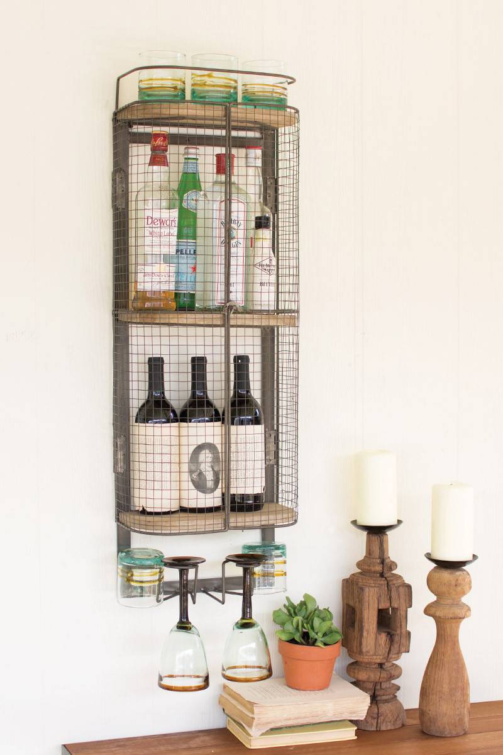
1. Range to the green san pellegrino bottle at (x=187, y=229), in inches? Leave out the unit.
100.6
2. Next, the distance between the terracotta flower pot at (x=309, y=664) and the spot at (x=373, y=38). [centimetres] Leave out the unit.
127.8
